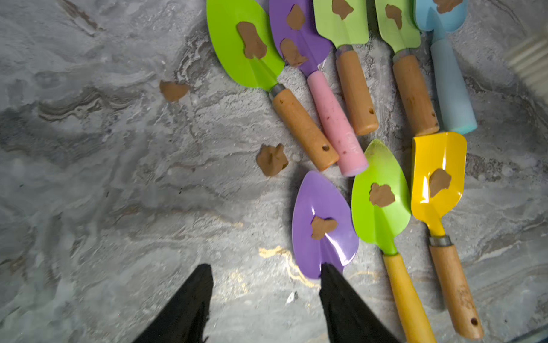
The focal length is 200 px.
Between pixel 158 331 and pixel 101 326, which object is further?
pixel 101 326

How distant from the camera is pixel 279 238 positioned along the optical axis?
8.02 inches

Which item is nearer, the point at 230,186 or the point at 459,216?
the point at 230,186

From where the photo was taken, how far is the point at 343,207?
20.8 cm

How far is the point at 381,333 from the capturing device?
0.06 metres

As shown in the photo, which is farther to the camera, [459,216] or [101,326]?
[459,216]

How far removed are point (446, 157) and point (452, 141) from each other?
17mm

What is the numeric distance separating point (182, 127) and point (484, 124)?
0.35m

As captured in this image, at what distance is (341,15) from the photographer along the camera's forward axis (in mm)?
217

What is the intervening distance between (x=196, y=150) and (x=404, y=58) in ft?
0.77

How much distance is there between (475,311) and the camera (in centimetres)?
20.6

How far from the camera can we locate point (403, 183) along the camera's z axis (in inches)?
8.70

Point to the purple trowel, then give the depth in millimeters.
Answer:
(324,224), 207 millimeters

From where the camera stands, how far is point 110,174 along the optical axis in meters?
0.18

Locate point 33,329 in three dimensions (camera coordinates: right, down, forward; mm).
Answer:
(-200, 123, 166)

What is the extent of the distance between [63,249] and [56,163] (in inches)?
2.75

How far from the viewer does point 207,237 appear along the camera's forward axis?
0.629 ft

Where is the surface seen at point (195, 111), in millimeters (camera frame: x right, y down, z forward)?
(-77, -55, 192)
